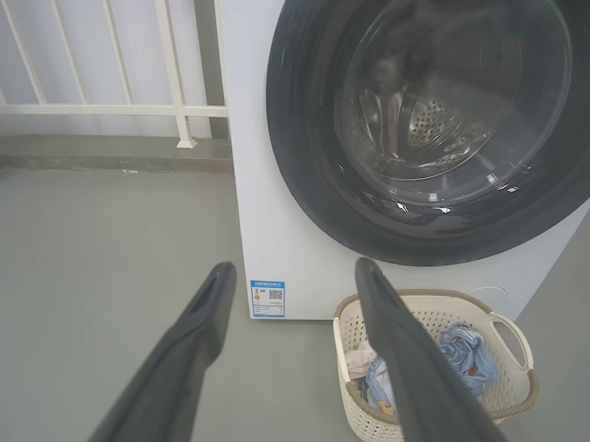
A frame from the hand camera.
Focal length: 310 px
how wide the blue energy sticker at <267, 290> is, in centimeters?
My estimate is 6.1 centimeters.

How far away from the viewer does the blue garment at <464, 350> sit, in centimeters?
Maybe 50.4 centimeters.

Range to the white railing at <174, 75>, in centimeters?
That's 105.0 centimeters.

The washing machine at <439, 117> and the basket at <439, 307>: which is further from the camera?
The basket lies farther out.

